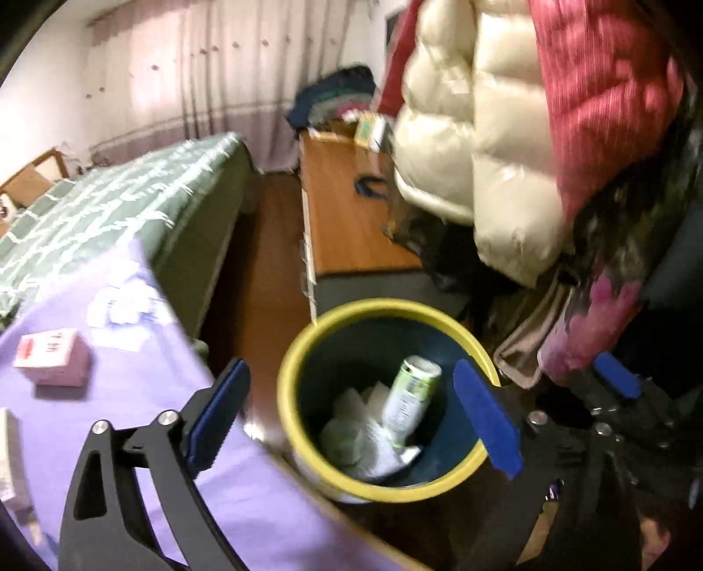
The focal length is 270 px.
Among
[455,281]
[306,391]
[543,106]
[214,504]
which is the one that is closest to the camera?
[214,504]

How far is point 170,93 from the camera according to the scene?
1.72 m

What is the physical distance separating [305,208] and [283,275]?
28.02 inches

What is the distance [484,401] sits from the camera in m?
0.08

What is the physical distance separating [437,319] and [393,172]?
0.47 m

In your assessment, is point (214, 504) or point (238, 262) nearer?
point (214, 504)

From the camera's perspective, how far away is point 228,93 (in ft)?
6.30

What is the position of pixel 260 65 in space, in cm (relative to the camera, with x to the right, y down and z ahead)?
(-83.0, -212.8, 180.3)

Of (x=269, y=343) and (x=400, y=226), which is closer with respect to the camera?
(x=400, y=226)

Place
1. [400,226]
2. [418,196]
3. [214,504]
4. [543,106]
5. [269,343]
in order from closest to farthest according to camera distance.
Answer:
[214,504]
[543,106]
[418,196]
[400,226]
[269,343]

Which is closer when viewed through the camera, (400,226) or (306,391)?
(306,391)

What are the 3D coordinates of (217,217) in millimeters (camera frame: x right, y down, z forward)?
(-615, -339, 1134)

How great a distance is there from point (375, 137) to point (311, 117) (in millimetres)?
754

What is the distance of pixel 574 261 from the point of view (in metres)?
0.22

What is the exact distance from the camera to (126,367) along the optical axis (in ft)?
0.61

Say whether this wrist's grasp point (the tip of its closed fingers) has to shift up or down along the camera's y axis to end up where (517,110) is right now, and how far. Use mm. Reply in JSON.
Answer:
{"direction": "up", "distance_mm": 207}

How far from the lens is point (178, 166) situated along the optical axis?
44.41 inches

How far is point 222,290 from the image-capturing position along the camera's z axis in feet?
4.43

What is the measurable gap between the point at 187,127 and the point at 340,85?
5.230 ft

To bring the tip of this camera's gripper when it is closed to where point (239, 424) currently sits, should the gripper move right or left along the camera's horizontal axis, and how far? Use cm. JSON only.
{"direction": "left", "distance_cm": 7.7}

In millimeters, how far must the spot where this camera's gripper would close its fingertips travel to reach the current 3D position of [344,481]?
133

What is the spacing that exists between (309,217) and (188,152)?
1.28 metres

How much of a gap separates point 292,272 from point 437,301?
1.02 metres

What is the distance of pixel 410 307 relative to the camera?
33.3 centimetres

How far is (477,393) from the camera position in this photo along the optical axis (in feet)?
0.28

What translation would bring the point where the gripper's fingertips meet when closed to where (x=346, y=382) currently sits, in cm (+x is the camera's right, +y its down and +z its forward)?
(-0.3, 10.2, 25.4)

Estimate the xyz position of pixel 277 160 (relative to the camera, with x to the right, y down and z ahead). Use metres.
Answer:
(-0.717, -1.314, 2.473)
